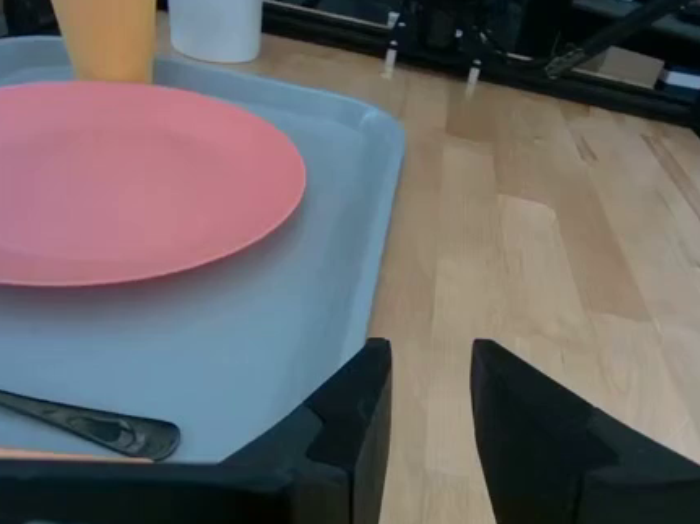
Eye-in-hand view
Find the distance between point (86, 231) and the camera. Measure in inches.
12.4
What depth would a depth sensor at the camera report for point (382, 41), in inches?
27.6
Under 49 inches from the camera, point (275, 60)? Yes or no?
Yes
How far does point (484, 369) sit from point (372, 284), in inches?
7.9
quick q: point (145, 367) under 7 inches from the cam? Yes or no?
No
I want to know how far point (372, 284) is from the camera. Measure in inches.
11.5
need distance point (86, 231) to point (275, 60)
Measure in inches.
15.1
Range to point (484, 369), in inches?
3.6
